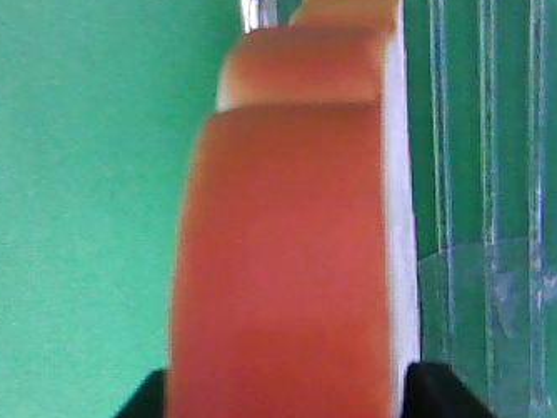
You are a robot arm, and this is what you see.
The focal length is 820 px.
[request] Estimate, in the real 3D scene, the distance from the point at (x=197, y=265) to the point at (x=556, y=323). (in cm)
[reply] around 15.0cm
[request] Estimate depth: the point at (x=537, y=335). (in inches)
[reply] around 8.2in
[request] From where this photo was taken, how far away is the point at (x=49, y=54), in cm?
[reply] around 19.0cm
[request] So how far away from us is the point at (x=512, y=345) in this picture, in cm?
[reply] around 21.0cm
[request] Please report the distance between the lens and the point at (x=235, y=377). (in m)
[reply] around 0.078m
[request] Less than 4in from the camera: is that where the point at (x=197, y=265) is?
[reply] yep
